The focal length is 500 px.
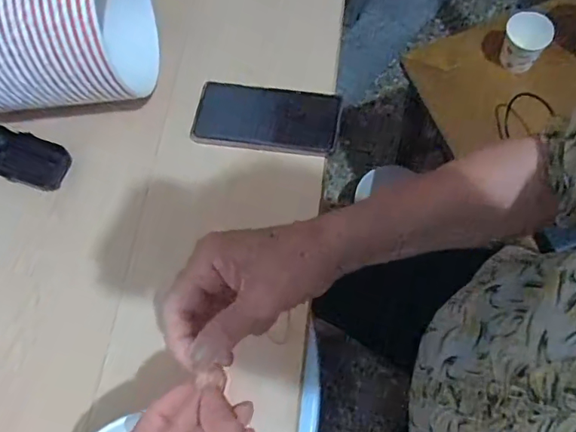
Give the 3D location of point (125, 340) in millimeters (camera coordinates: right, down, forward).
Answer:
(-169, 130, 542)

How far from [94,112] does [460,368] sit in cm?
47.9

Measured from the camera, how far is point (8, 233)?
0.576 meters

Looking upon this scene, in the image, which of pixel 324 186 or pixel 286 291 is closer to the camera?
pixel 286 291

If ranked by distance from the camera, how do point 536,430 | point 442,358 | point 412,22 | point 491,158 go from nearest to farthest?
point 536,430 < point 491,158 < point 442,358 < point 412,22

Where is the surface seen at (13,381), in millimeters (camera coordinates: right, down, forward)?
(-281, 169, 544)

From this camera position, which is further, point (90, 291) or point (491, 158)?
point (90, 291)

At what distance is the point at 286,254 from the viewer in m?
0.327

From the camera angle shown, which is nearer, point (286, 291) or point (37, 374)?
point (286, 291)

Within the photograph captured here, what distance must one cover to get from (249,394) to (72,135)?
0.353 metres

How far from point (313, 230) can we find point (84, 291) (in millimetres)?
351

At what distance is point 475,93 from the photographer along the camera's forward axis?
83.4 cm

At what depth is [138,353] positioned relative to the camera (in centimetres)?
53.2

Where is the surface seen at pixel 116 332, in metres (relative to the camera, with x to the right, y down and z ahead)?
(-0.181, 0.123, 0.549)

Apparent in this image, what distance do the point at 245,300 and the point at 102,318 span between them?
32.9 cm

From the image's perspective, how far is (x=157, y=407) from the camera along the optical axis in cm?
31.0

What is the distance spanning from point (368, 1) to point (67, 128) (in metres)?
0.916

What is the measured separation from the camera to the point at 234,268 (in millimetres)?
324

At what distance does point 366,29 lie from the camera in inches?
50.34

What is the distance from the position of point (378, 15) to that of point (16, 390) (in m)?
1.133

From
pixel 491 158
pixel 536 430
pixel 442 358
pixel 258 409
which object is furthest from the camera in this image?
pixel 258 409

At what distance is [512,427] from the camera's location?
32.3 centimetres

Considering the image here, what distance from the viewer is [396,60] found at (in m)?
1.343
